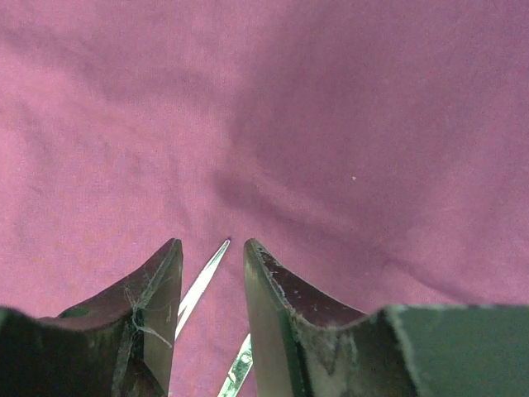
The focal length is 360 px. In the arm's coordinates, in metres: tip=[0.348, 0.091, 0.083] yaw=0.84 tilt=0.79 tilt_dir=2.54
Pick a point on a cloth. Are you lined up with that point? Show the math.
Cloth: pixel (333, 128)
Spot straight below the gripper: (230, 220)
Gap right in the image ≈ 0.061 m
Gap up in the image ≈ 0.055 m
Image right, in the arm's axes = (cos(yaw), sin(yaw)) = (cos(0.84), sin(0.84)) = (0.667, 0.745)
Image up, in the arm's axes = (-sin(yaw), cos(yaw)) = (-0.745, 0.667)
Move = gap right · image right + gap up · image up = 0.061 · (0.667, 0.745) + 0.055 · (-0.745, 0.667) = (0.000, 0.082) m
New position = tip + move = (0.348, 0.091) + (0.000, 0.082) = (0.348, 0.173) m
Distance to move = √(0.000² + 0.082²) = 0.082 m
Lined up (within 0.02 m)? 0.082 ≥ 0.02, so no
